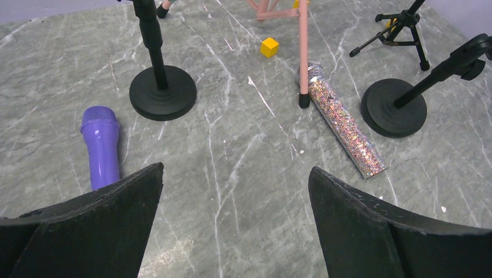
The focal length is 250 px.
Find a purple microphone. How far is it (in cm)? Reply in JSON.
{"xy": [100, 127], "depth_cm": 33.9}
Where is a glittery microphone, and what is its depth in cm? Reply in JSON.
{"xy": [357, 146], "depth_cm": 39.6}
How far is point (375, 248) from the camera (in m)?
0.07
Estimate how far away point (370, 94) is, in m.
0.46
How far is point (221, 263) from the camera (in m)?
0.32
